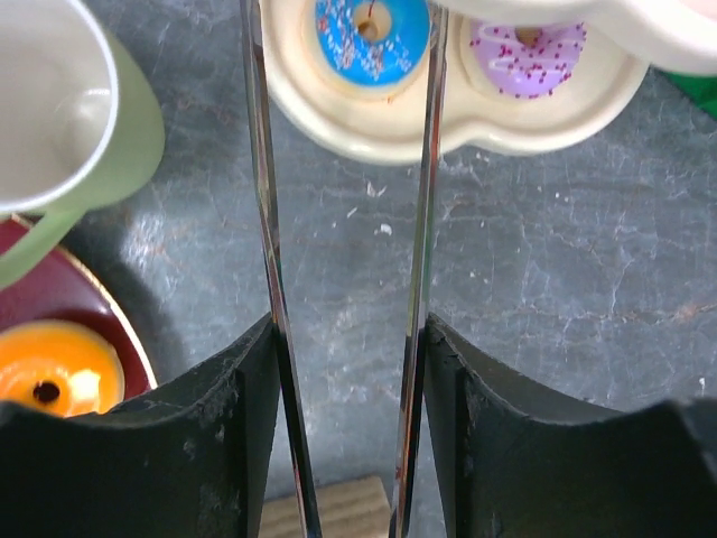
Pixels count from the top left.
[request] Should the robot shift its gripper right or left to close the space between the gripper and the purple donut at 527,50?
[reply] right
[request] Please state how far the blue donut at 372,27 has to travel left/right, up/down and forward/back, in directions relative to the camera, to get to the purple donut at 527,50. [millimeters] Roughly is fine. Positive means left and down and forward.
[reply] -85, +5, +14
